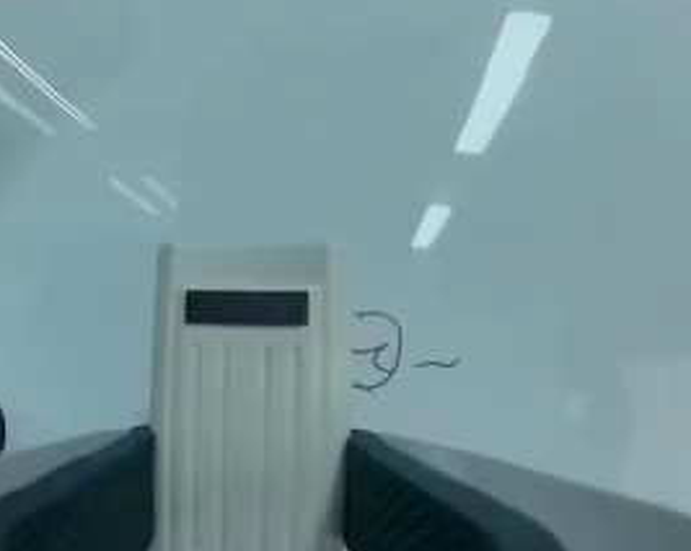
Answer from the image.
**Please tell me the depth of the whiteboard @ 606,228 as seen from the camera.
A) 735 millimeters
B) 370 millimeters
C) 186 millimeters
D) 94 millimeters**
C

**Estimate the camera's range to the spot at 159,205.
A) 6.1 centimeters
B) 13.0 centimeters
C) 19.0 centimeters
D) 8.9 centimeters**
C

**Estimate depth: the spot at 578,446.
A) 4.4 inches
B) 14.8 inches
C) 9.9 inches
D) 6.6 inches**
D

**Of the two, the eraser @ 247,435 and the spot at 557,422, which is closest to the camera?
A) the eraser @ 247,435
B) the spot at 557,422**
A

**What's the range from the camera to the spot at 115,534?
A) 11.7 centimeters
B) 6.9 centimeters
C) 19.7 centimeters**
B

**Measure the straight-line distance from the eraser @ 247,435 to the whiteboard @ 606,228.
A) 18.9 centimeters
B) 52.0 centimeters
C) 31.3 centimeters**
A

